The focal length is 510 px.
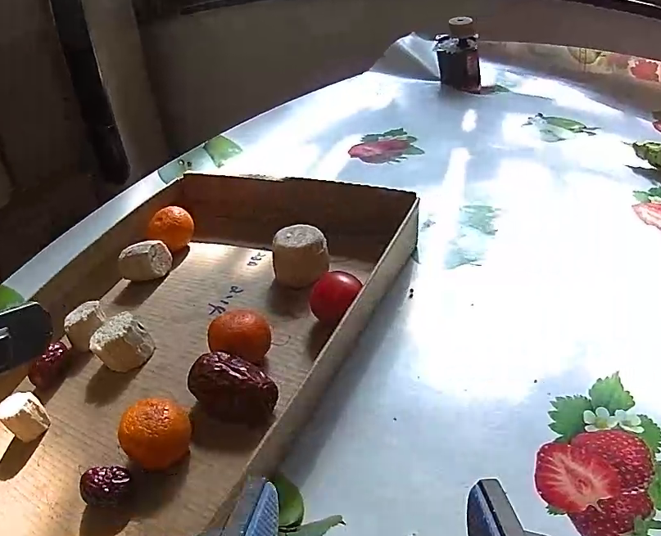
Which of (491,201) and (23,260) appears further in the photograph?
(23,260)

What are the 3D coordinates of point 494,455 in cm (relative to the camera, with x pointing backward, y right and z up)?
(-19.2, 6.9, -7.7)

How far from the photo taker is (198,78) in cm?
181.5

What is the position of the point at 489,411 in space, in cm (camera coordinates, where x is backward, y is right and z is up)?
(-21.1, 7.1, -6.3)

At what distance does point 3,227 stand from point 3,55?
0.722 m

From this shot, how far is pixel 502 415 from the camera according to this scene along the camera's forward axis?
0.681 feet

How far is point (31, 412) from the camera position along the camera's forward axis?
225 mm

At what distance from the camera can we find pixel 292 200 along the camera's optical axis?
0.351m

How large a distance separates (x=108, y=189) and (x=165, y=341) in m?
1.845

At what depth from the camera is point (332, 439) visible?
21.1 centimetres

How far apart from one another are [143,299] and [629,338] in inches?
11.58

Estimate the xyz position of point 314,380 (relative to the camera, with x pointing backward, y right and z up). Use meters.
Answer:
(-0.208, -0.007, -0.047)

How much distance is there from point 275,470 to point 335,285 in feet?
0.325

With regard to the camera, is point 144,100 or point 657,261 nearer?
point 657,261

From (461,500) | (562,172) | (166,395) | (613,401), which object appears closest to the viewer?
(461,500)

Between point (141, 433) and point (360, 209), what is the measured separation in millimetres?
198

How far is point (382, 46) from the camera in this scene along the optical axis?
1.362m

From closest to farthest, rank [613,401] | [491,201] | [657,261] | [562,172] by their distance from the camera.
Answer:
1. [613,401]
2. [657,261]
3. [491,201]
4. [562,172]

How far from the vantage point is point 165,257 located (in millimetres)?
333

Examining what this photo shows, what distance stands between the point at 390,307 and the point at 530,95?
453 mm

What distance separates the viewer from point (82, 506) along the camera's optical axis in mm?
193

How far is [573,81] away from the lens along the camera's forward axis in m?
0.588

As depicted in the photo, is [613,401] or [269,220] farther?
[269,220]
